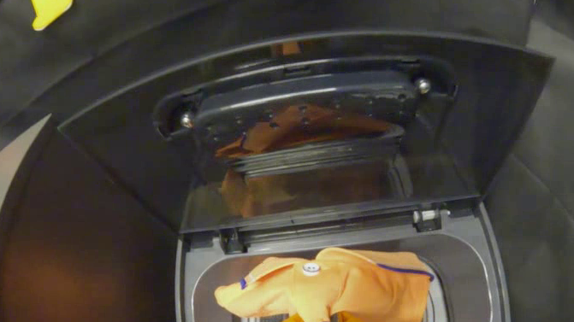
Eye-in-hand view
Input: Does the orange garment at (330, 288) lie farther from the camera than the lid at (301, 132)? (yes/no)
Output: no
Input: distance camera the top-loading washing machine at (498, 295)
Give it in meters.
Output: 0.181
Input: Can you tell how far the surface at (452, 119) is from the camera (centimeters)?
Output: 17.4
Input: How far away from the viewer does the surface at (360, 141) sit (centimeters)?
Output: 19.5
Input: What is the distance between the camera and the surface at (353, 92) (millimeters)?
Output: 158
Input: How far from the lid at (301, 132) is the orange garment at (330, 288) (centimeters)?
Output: 11.6
